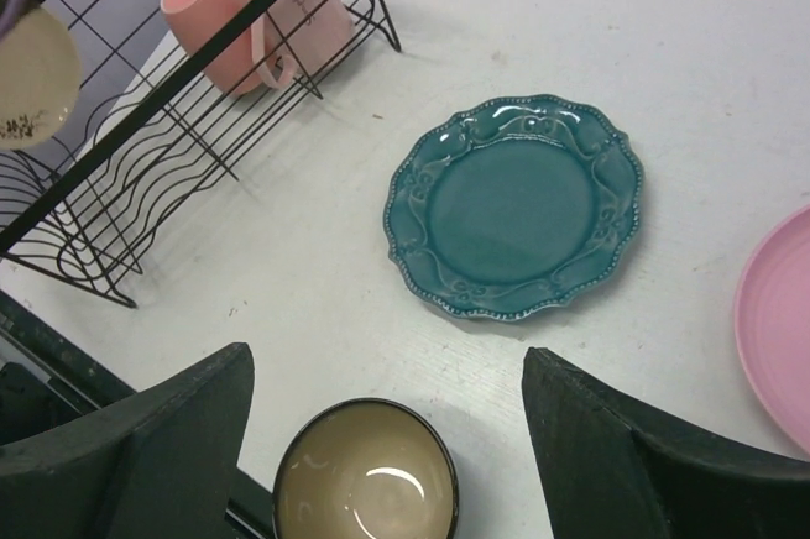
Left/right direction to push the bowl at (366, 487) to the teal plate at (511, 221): right.
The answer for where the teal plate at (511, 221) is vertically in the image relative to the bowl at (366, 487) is up.
